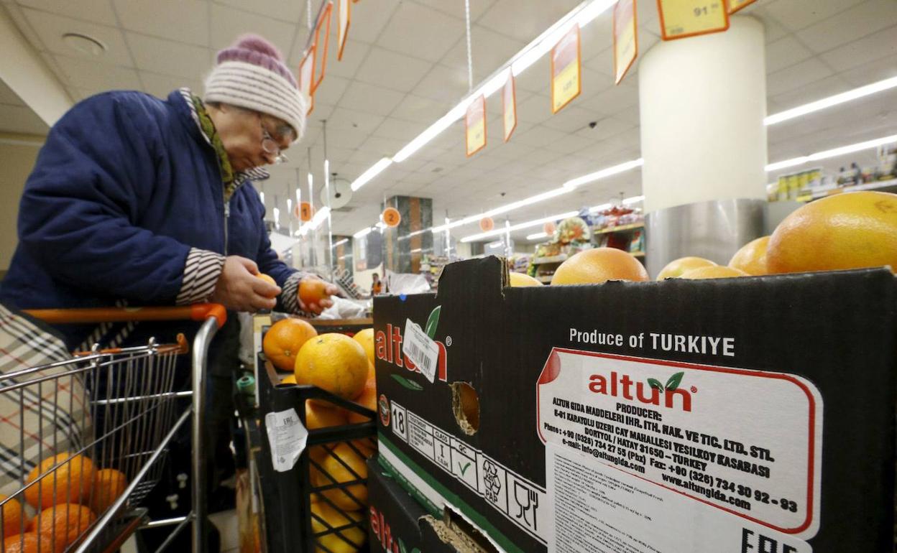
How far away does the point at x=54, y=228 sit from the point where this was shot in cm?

Approximately 73.0 centimetres

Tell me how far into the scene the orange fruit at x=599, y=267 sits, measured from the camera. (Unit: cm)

Approximately 48.7 centimetres

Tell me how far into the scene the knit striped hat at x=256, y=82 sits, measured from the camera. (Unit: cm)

Approximately 98.4 centimetres

